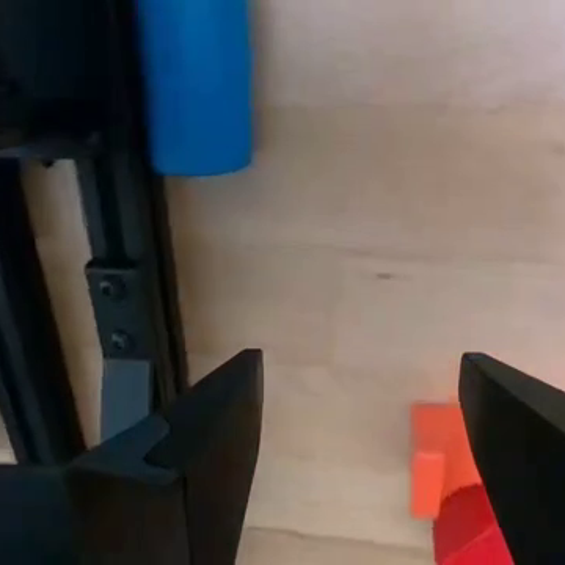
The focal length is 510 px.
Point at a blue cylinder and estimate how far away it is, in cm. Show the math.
Position in the image: (192, 30)
Opposite edges: (146, 87), (251, 87)
Apparent size = 251 - 146 = 105 px
True size ≈ 3.0 cm
Distance = focal length × true size / apparent size = 510 × 3.0 / 105 = 14.6 cm
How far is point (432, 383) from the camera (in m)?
0.19
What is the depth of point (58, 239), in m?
0.19
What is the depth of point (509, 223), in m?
0.16
